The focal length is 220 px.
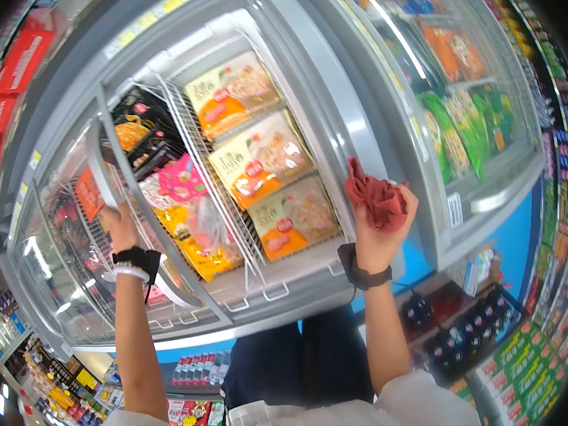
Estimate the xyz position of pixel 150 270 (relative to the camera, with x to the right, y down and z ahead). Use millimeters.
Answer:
(-252, 107, 346)

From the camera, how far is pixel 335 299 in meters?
0.447

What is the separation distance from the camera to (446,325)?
0.882 m

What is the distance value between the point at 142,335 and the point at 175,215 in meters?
0.480

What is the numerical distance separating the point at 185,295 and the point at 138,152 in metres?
0.432

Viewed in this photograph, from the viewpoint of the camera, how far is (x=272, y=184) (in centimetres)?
60.0

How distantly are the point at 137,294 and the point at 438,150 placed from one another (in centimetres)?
70.0

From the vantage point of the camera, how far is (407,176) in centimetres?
38.6

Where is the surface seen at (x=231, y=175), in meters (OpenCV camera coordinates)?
(-0.144, -0.103, 0.584)

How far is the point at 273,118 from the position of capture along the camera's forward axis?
0.549 meters

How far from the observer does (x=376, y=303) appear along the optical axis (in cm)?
29.7

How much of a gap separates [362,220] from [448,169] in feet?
1.357

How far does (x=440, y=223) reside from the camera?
35.9 cm

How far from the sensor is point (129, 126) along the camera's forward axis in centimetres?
45.5

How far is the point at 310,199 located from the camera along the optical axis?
650 millimetres

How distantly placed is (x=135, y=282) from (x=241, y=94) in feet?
1.721

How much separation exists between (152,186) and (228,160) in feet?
0.784

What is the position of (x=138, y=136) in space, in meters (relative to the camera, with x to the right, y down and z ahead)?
(-0.423, -0.229, 0.507)
